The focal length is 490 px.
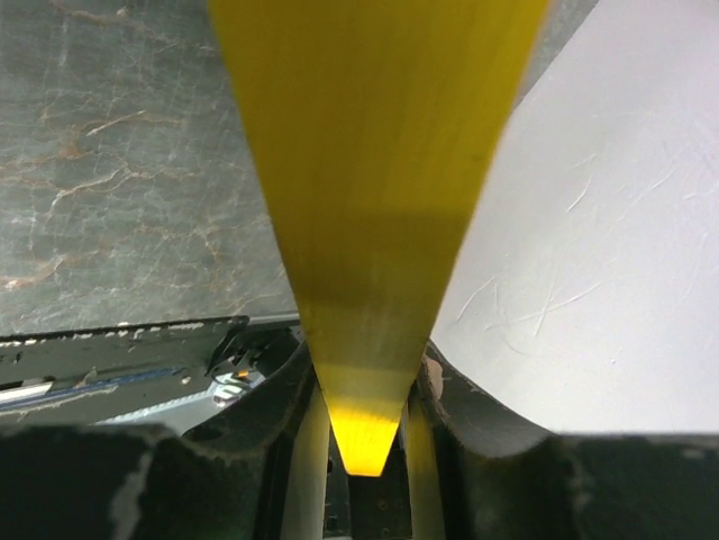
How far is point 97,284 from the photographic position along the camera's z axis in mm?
343

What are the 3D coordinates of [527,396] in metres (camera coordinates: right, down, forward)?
(0.278, 0.209, 0.791)

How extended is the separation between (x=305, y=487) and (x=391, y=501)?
239mm

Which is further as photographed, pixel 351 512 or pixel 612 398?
pixel 612 398

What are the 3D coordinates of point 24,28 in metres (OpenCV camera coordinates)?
(-0.143, -0.103, 0.210)

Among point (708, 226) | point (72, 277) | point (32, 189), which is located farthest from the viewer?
point (708, 226)

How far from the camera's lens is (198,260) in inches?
16.21

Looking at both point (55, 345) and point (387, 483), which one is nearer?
point (387, 483)

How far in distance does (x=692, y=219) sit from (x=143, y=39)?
2.500 feet

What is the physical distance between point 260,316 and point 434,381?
1.641 ft

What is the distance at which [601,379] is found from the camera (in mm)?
749

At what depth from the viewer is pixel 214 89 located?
0.305m

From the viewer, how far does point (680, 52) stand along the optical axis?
28.25 inches

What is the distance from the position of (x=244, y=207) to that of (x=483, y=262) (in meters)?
0.515

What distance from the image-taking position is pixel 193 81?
0.954 feet

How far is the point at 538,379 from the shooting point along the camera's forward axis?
0.785 m

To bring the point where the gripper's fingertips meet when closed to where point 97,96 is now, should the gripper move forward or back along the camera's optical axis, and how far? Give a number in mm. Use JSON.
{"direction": "forward", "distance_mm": 104}

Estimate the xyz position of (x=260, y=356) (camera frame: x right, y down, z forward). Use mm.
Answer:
(-124, 108, 613)

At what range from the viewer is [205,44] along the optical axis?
27.9 cm

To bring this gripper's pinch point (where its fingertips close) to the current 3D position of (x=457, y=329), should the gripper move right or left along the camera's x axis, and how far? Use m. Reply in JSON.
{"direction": "right", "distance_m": 0.169}

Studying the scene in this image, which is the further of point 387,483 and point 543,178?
point 543,178

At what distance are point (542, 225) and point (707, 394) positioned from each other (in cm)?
34.5

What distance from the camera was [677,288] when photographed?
712mm

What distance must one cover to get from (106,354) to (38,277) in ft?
0.393

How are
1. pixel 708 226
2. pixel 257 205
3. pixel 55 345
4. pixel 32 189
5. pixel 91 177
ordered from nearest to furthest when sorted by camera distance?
pixel 32 189 → pixel 91 177 → pixel 55 345 → pixel 257 205 → pixel 708 226

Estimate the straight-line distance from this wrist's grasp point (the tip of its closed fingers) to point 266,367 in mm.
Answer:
488

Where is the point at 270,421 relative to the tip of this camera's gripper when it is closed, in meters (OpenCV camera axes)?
(-0.016, 0.005, -0.072)
